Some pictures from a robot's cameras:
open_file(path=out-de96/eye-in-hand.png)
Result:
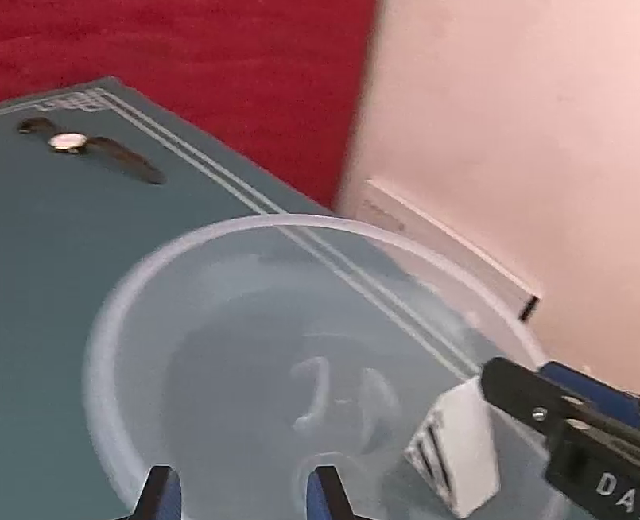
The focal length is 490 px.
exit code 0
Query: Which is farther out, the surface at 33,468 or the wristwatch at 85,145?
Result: The wristwatch at 85,145
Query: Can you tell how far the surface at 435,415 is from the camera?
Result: 19.9 centimetres
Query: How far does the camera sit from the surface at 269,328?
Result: 25.9 centimetres
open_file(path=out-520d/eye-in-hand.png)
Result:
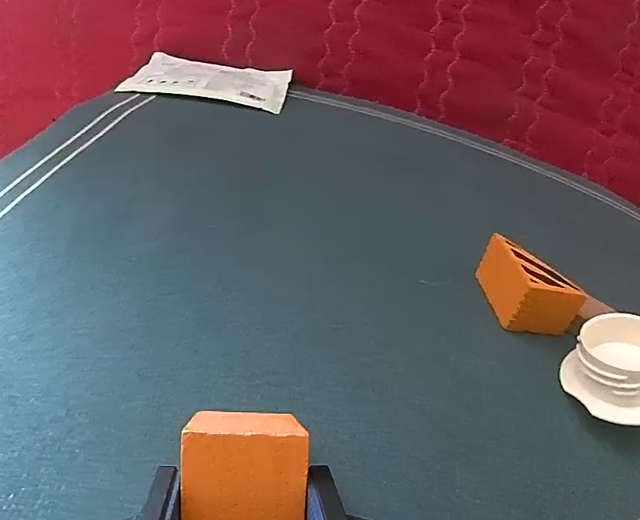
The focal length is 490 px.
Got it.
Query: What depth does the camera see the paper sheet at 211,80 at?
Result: 41.0 centimetres
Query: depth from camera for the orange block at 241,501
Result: 10.1 centimetres
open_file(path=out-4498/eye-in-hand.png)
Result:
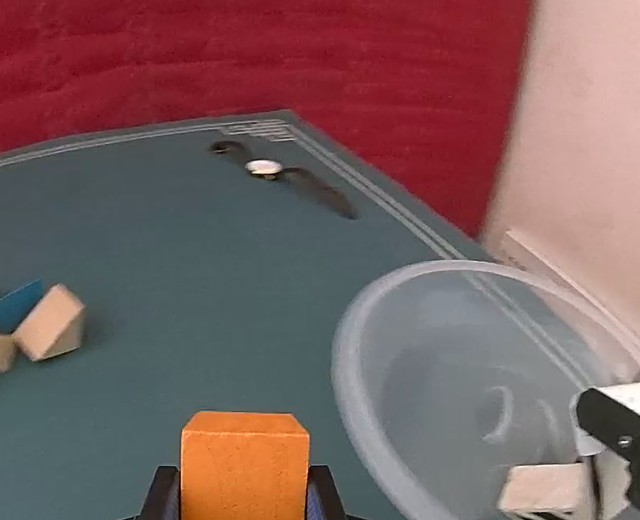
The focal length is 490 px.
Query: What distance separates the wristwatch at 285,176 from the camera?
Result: 45.9 centimetres
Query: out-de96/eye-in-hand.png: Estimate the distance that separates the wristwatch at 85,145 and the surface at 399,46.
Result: 62.5 centimetres
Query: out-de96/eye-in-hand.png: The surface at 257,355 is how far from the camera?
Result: 24.2 centimetres
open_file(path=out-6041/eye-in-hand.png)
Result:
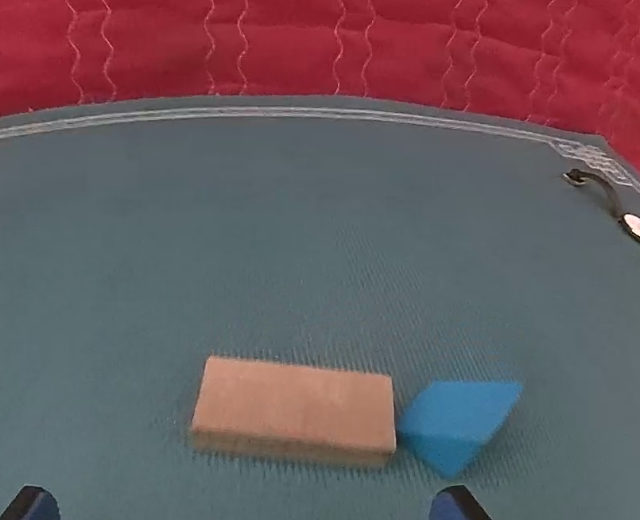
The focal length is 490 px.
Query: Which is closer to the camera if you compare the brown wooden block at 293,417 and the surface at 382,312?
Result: The brown wooden block at 293,417
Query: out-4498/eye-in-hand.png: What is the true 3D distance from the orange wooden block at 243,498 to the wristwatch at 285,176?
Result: 38.2 centimetres
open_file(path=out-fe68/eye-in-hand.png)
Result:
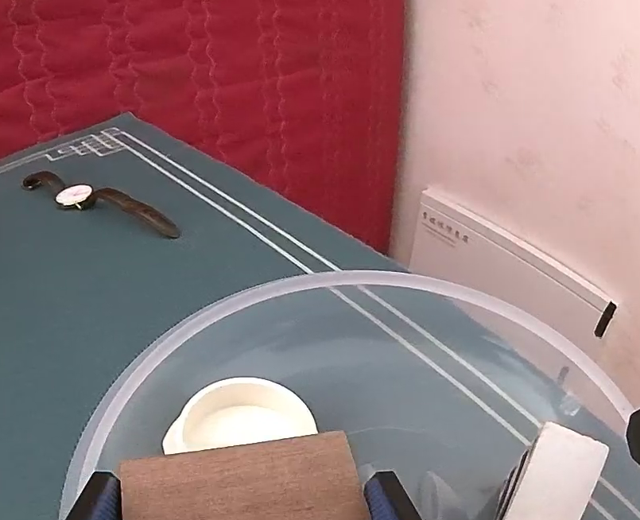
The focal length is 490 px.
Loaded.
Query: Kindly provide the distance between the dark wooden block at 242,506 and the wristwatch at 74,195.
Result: 31.7 centimetres
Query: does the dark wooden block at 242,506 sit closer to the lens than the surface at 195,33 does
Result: Yes
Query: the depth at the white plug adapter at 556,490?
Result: 15.0 centimetres
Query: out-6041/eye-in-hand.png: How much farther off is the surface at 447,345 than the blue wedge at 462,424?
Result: 5.3 centimetres
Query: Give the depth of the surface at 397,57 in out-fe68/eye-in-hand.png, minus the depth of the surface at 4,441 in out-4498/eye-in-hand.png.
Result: 56.2 centimetres
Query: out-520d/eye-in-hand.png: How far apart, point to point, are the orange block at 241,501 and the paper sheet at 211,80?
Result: 38.4 centimetres
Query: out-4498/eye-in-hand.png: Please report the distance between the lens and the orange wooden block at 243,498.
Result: 10.0 centimetres
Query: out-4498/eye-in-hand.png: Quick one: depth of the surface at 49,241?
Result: 33.0 centimetres
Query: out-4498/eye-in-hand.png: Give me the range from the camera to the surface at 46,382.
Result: 22.4 centimetres
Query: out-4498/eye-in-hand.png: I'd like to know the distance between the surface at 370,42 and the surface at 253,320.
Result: 50.6 centimetres
